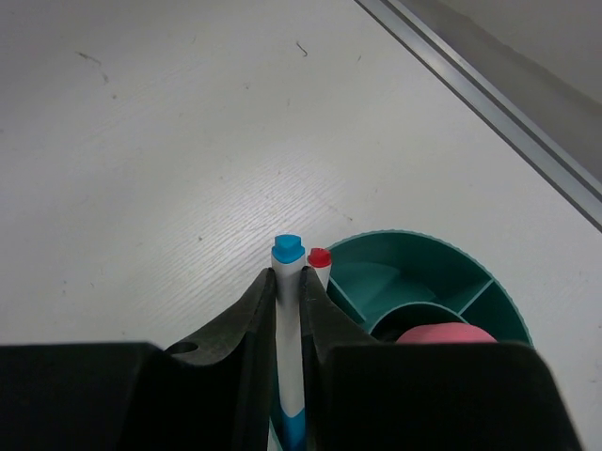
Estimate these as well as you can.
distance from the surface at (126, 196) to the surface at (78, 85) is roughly 12 cm
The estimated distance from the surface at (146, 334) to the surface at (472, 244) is 27 cm.
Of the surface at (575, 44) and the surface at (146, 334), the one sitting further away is the surface at (575, 44).
